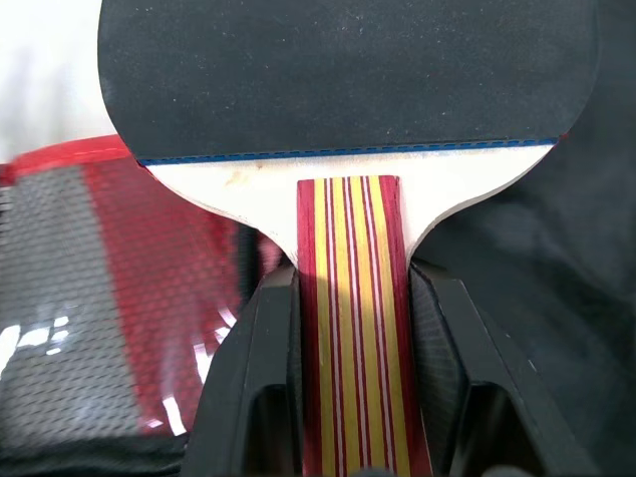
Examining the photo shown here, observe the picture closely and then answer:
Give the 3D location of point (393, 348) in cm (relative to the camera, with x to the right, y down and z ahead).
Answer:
(1.6, 2.3, 8.2)

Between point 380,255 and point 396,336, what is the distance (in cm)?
1.8

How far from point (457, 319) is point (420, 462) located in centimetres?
3.1

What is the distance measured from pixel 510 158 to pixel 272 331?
76mm

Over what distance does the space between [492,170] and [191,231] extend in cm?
10.8

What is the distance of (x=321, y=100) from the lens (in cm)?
10.8

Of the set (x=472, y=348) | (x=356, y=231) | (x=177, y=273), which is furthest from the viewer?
(x=177, y=273)

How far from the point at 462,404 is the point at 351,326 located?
0.086 ft

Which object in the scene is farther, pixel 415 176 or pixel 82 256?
pixel 82 256

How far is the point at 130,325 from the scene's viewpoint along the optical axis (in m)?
0.147

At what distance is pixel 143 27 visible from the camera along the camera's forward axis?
111 mm

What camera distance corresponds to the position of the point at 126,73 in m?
0.108

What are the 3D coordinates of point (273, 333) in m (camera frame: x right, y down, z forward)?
(-0.008, 0.016, 0.068)

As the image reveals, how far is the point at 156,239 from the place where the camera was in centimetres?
15.6

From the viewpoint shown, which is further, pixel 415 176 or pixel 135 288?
pixel 135 288

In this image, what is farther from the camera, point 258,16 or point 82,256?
point 82,256

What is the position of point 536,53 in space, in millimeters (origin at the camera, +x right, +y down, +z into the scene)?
(60, -51, 108)

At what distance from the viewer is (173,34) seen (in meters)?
0.112

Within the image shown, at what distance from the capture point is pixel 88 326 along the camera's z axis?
14.9 centimetres

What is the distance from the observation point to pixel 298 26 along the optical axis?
110mm

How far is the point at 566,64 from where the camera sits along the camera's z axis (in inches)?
4.19

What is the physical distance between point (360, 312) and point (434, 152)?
0.157 ft

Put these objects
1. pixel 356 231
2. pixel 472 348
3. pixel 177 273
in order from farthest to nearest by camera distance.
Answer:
pixel 177 273 > pixel 356 231 > pixel 472 348
